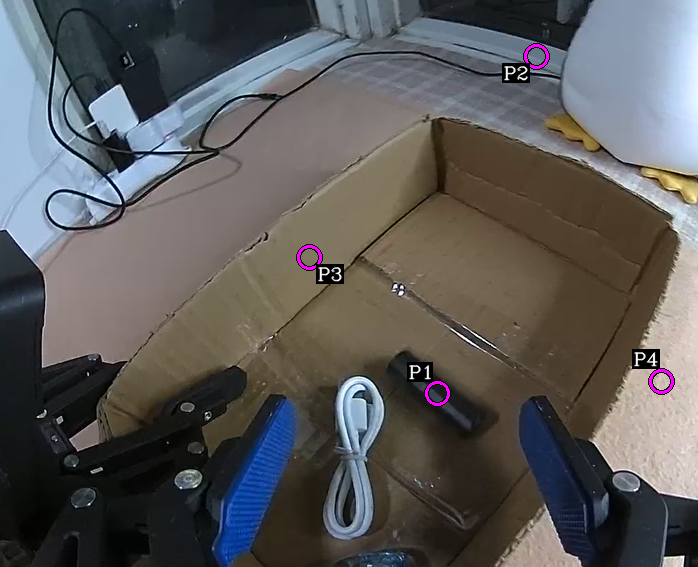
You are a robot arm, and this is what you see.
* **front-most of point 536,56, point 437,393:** point 437,393
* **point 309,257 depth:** 22.0 centimetres
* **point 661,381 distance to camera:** 15.9 centimetres
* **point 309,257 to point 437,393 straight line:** 10.1 centimetres
